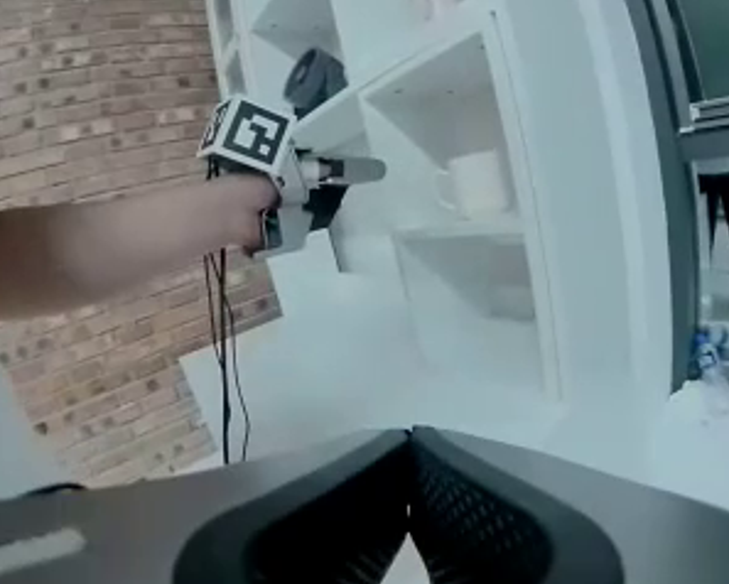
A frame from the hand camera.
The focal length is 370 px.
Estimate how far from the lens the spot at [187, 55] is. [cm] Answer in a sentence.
Looking through the camera, the spot at [187, 55] is about 113.7 cm away.

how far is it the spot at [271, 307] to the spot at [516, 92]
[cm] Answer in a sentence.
In the real scene, the spot at [271, 307] and the spot at [516, 92] are separated by 119.7 cm, point to point.

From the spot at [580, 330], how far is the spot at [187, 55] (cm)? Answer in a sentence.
The direct distance between the spot at [580, 330] and the spot at [187, 55] works out to 146.7 cm.

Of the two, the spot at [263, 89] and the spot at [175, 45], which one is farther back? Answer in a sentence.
Of the spot at [263, 89] and the spot at [175, 45], the more remote from the camera is the spot at [175, 45].

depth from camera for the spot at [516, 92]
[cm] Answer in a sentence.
Seen from the camera, the spot at [516, 92] lies at a depth of 35.5 cm.

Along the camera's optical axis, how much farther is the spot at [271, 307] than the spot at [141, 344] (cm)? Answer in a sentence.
The spot at [271, 307] is more remote from the camera than the spot at [141, 344] by 23.5 cm.

